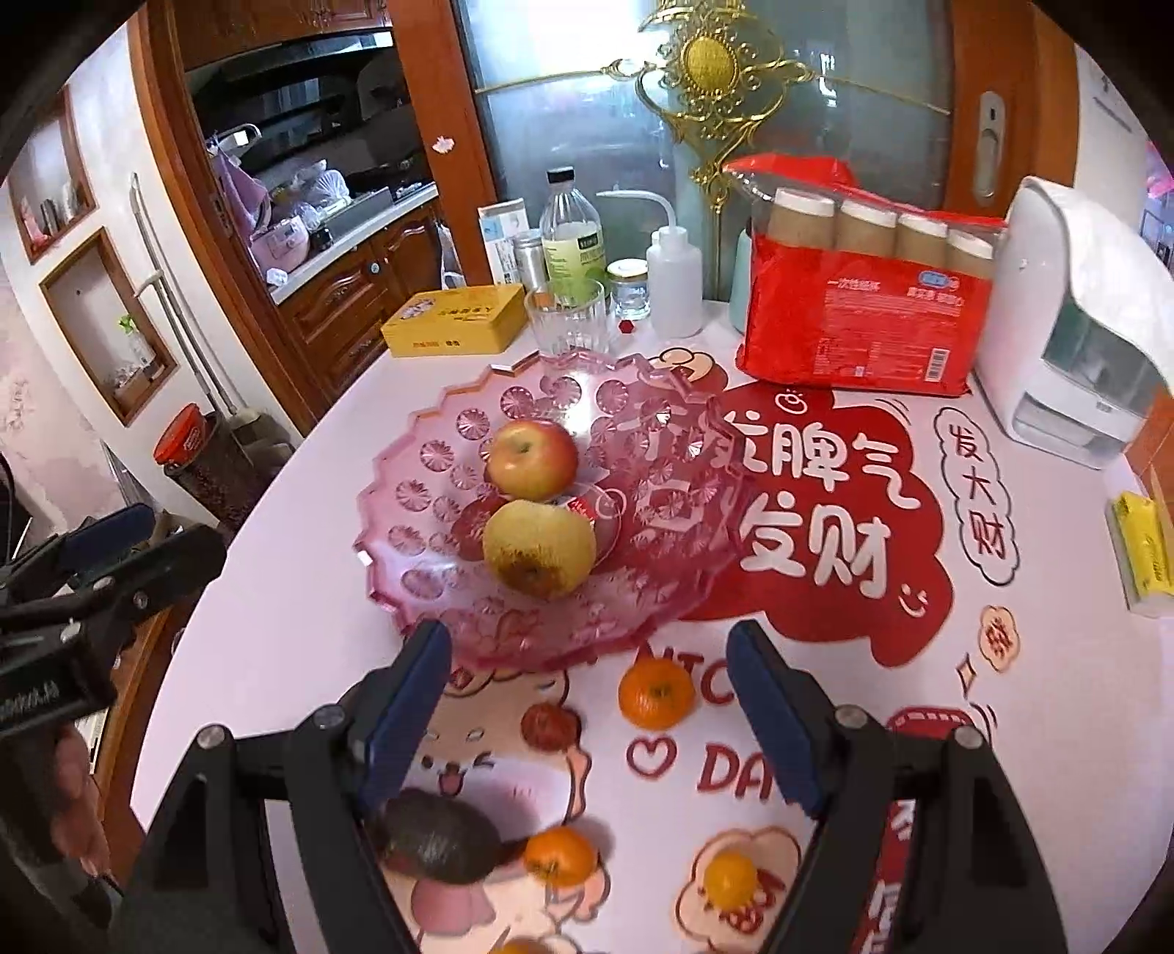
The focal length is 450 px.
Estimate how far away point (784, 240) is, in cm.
30.8
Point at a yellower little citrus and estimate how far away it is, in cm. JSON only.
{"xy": [728, 878], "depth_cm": 16.9}
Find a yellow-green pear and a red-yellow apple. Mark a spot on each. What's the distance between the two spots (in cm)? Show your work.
Yellow-green pear: pixel (540, 547), depth ~ 27.3 cm
Red-yellow apple: pixel (533, 461), depth ~ 32.3 cm
Gap across the image ~ 5.9 cm
Depth gap = 32.3 - 27.3 = 5.0 cm
Total distance = sqrt(gap across the image**2 + depth gap**2) = sqrt(5.9**2 + 5.0**2) = 7.7 cm
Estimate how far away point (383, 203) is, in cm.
125.1
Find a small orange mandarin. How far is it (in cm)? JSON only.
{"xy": [560, 856], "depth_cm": 18.5}
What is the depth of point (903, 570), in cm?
28.5
